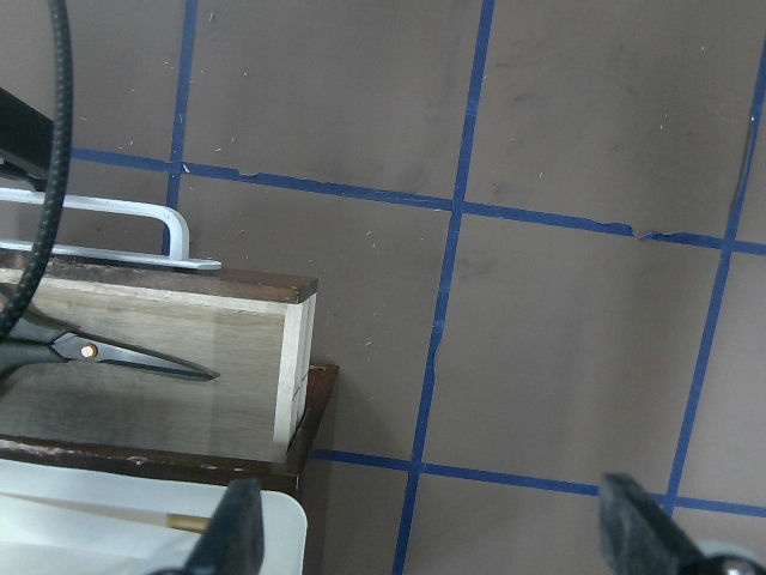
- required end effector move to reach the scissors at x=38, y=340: left 23.3 centimetres, up 0.5 centimetres and forward 18.9 centimetres
